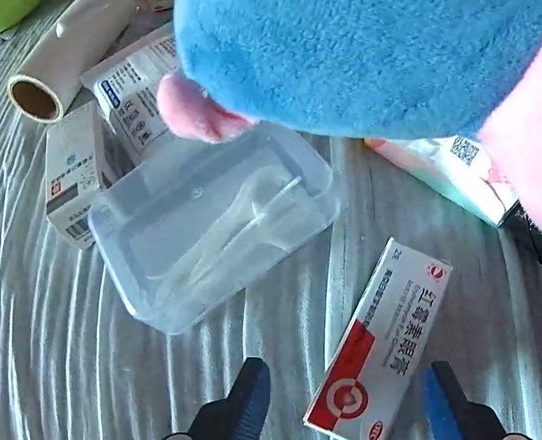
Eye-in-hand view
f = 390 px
Give the depth of point x=489, y=241 relative to the camera. Measure in inches. About 5.4 inches.
Taking 4.7 inches as the threshold, is point x=23, y=137 beyond it from the camera? (yes/no) Yes.
Tell me the distance between the camera and point x=89, y=390. Measure in inches. About 5.2 inches.
